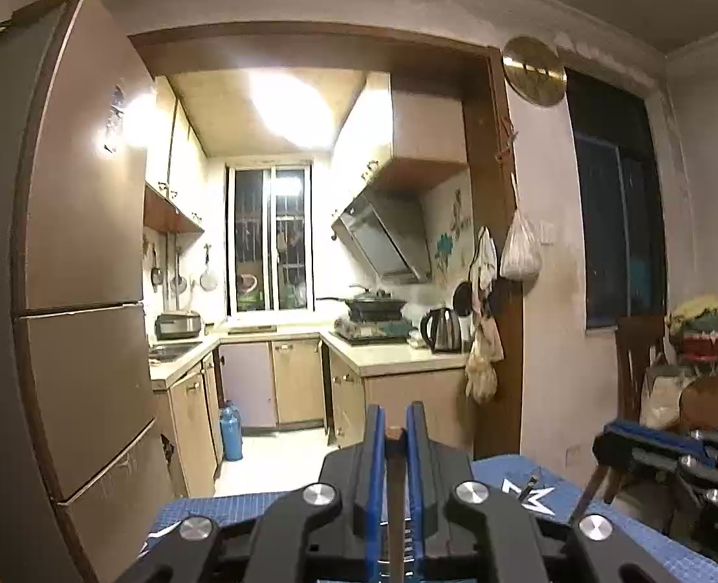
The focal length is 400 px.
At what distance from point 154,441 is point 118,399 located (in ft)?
0.827

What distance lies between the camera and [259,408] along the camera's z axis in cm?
290.9

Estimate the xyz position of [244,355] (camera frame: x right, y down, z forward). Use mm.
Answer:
(-869, 466, 2881)

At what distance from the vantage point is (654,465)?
0.118m

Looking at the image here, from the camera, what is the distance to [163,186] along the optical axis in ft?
6.320

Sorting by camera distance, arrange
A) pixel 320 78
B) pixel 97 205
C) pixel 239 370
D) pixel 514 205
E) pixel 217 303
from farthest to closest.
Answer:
pixel 217 303 > pixel 239 370 > pixel 320 78 > pixel 514 205 > pixel 97 205

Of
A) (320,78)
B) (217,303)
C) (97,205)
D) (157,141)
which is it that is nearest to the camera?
(97,205)

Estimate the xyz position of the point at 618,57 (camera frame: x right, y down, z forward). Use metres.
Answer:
(1.427, -1.394, 1.616)

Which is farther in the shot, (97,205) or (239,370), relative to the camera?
(239,370)

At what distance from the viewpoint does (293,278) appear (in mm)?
3571

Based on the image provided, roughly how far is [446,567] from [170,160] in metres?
2.402

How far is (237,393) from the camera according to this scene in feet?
9.391

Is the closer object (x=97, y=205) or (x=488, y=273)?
(x=97, y=205)

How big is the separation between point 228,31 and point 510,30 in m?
1.219

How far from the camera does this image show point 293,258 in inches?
140.71

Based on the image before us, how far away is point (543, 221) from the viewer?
1.458 m

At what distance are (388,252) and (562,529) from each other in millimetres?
2468

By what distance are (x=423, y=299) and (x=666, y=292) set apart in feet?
4.948

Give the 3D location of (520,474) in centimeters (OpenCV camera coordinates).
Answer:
(32.3, 36.9, 69.7)

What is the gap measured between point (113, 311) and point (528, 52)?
1.833 m

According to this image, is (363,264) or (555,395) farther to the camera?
(363,264)

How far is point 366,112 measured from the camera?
2057 mm

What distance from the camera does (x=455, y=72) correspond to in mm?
1572
